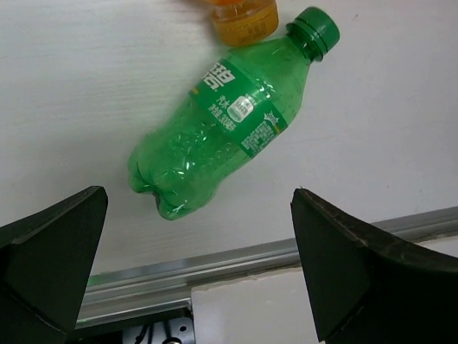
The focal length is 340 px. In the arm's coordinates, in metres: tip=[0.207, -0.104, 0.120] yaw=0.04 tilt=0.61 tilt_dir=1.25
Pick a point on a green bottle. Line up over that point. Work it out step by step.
Green bottle: pixel (229, 124)
Where the gripper would land: (177, 152)
Error right in the picture ≈ 0.029 m
Error up in the picture ≈ 0.019 m
Picture right, in the arm's axes = (cos(yaw), sin(yaw)) = (cos(0.04), sin(0.04)) = (0.999, 0.040)
Picture up, in the arm's axes = (-sin(yaw), cos(yaw)) = (-0.040, 0.999)
Move = error right × picture right + error up × picture up = 0.029 × (0.999, 0.040) + 0.019 × (-0.040, 0.999) = (0.028, 0.020) m
Goal = tip + move = (0.207, -0.104) + (0.028, 0.020) = (0.235, -0.084) m
Length of the move = √(0.028² + 0.020²) = 0.034 m
Lined up before moving (within 0.02 m)? 0.034 ≥ 0.02, so no
